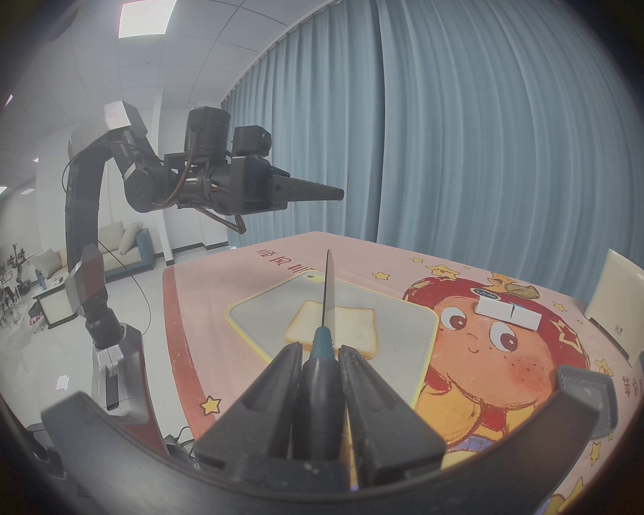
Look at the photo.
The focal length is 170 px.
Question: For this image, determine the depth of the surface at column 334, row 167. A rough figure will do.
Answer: About 119 cm

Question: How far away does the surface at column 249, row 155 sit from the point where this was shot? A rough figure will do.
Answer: About 16 cm

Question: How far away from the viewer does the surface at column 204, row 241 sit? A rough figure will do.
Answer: About 297 cm

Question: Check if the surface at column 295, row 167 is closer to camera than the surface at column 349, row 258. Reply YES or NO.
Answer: NO

